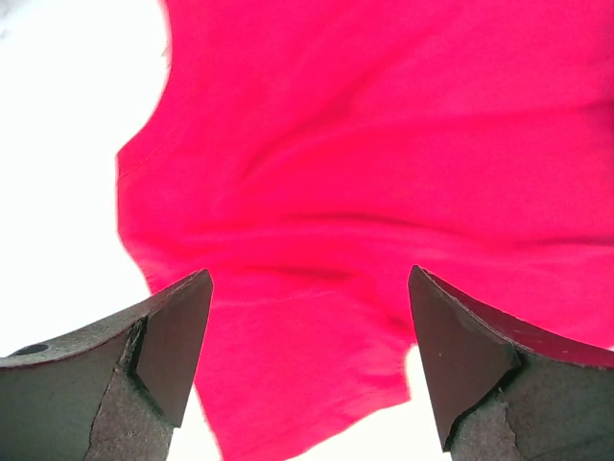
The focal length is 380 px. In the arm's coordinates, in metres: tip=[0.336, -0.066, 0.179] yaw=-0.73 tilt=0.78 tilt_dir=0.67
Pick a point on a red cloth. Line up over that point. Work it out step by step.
Red cloth: at (331, 144)
Spot straight below the gripper: (278, 232)
Error right in the picture ≈ 0.044 m
Error up in the picture ≈ 0.071 m
Picture right, in the arm's axes = (cos(yaw), sin(yaw)) = (cos(-0.73), sin(-0.73)) = (0.745, -0.667)
Picture up, in the arm's axes = (-sin(yaw), cos(yaw)) = (0.667, 0.745)
Move = error right × picture right + error up × picture up = 0.044 × (0.745, -0.667) + 0.071 × (0.667, 0.745) = (0.080, 0.024) m
New position = tip + move = (0.336, -0.066) + (0.080, 0.024) = (0.416, -0.042) m
Length of the move = √(0.080² + 0.024²) = 0.084 m
Lined up before moving (within 0.02 m)? 0.084 ≥ 0.02, so no
